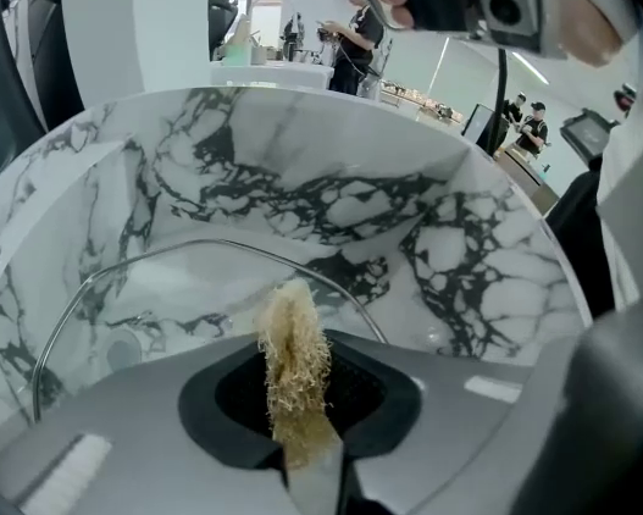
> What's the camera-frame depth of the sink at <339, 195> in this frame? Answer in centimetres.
17.0 cm
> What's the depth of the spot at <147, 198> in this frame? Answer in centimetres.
15.6 cm
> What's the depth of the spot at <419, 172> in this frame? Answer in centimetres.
14.0 cm
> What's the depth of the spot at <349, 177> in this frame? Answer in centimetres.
15.3 cm
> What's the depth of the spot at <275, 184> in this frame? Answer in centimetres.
16.5 cm
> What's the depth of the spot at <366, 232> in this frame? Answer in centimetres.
20.7 cm
